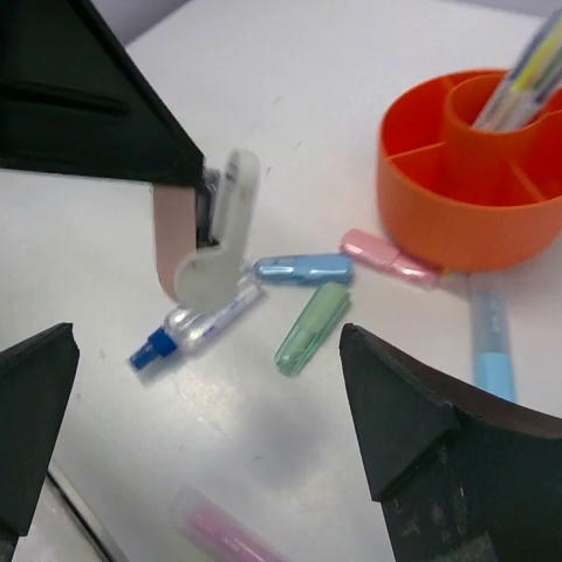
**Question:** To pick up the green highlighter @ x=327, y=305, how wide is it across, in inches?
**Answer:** Approx. 1.1 inches.

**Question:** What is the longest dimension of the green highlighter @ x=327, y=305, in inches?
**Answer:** Approx. 3.4 inches.

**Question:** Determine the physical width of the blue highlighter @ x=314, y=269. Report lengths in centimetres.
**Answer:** Approx. 2.5 centimetres.

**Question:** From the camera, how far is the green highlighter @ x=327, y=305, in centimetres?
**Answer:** Approx. 37.0 centimetres.

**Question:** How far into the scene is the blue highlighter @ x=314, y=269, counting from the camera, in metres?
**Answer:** Approx. 0.390 metres.

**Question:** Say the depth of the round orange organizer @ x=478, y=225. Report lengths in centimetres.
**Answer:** Approx. 30.5 centimetres.

